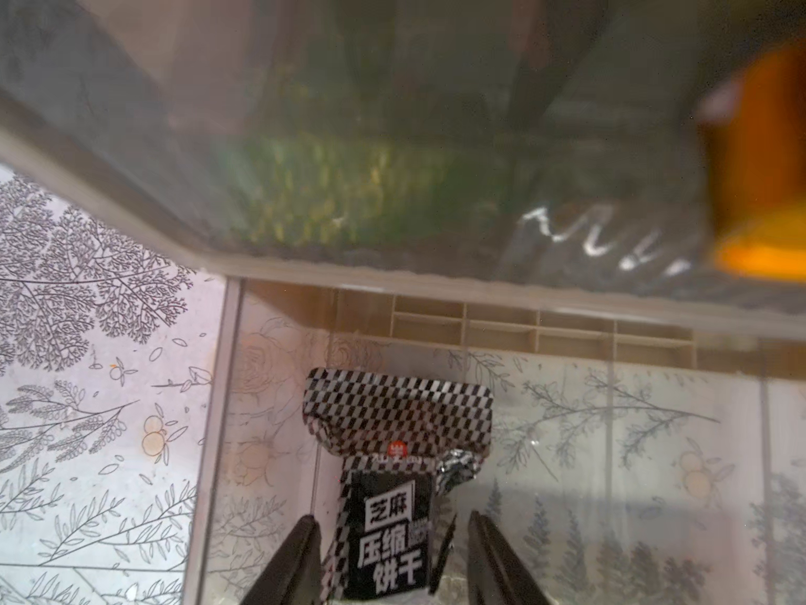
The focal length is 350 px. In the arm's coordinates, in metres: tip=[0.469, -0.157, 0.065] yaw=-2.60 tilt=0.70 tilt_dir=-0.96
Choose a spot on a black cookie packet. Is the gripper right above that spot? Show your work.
Black cookie packet: pixel (386, 542)
Going straight down, the gripper lands at: (401, 514)
Offset right in the image ≈ -0.005 m
Offset up in the image ≈ -0.007 m
Image right, in the arm's axes = (cos(yaw), sin(yaw)) = (cos(-2.60), sin(-2.60)) = (-0.857, -0.516)
Image up, in the arm's axes = (-sin(yaw), cos(yaw)) = (0.516, -0.857)
Move = offset right * image right + offset up * image up = -0.005 * (-0.857, -0.516) + (-0.007) * (0.516, -0.857) = (0.001, 0.009) m
Goal = tip + move = (0.469, -0.157) + (0.001, 0.009) = (0.470, -0.148) m
Length of the move = sqrt(0.001^2 + 0.009^2) = 0.009 m
Lined up (within 0.02 m)? 0.009 < 0.02, so yes
